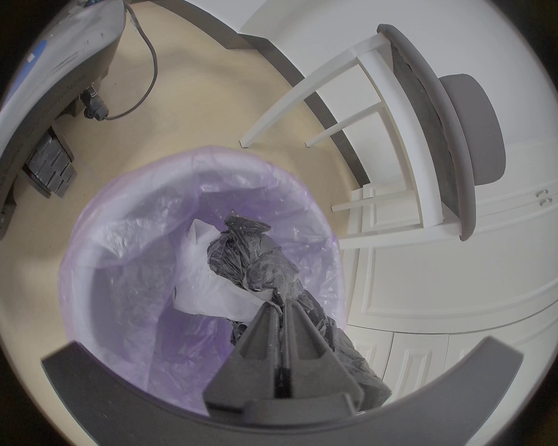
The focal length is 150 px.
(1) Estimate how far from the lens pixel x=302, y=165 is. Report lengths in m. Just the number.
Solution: 0.595
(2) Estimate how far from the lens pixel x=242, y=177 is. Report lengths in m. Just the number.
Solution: 0.107
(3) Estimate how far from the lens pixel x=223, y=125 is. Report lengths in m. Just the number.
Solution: 0.366
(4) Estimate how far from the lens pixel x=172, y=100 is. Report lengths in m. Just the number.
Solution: 0.266
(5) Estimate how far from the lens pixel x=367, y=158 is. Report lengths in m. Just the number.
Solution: 0.916
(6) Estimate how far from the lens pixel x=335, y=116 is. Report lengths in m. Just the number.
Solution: 0.788
